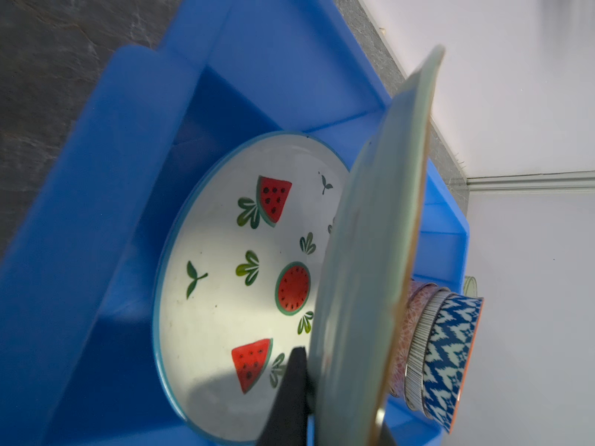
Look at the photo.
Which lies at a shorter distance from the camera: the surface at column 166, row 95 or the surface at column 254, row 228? The surface at column 166, row 95
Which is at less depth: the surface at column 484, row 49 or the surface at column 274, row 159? The surface at column 274, row 159
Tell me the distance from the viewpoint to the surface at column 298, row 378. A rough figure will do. Around 0.08 metres
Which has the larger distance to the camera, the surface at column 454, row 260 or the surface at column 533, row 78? The surface at column 533, row 78
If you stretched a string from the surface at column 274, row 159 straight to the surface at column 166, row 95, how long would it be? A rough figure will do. Around 0.09 metres
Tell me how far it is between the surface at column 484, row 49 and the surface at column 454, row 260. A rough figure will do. Around 0.29 metres
